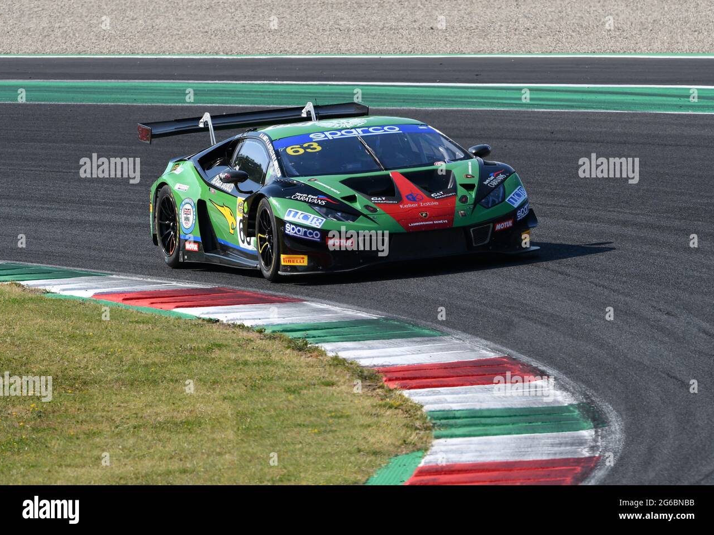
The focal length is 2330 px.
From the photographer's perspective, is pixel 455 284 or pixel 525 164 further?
pixel 525 164

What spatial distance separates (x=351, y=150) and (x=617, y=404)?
8671 mm

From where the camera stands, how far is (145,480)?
38.0ft

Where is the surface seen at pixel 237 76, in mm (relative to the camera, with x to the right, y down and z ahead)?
(-2599, -4136, 50564)

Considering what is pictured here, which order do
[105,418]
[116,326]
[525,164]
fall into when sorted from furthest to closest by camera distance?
[525,164] → [116,326] → [105,418]

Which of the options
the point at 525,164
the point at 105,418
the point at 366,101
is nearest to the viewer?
the point at 105,418

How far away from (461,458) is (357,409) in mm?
1742

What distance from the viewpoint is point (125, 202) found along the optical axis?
3075cm

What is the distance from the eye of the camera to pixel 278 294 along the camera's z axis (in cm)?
2073

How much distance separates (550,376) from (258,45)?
46.0 m

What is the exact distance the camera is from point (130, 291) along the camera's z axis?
21876 mm

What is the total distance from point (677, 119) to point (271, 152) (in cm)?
1403

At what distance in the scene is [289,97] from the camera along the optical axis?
44.9 meters

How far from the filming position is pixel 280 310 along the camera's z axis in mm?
19454

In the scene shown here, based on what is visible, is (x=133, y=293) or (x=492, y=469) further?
(x=133, y=293)

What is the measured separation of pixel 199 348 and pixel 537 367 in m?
2.74

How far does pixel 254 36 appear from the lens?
204ft

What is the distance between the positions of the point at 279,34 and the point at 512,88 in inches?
789

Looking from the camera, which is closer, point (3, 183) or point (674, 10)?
point (3, 183)

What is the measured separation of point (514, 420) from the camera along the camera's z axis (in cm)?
1327

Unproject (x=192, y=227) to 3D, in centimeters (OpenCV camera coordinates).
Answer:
(-166, -40, 2349)

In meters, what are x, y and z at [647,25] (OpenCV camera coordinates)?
(6.87, -5.73, 55.18)

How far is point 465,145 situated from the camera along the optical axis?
34343 millimetres
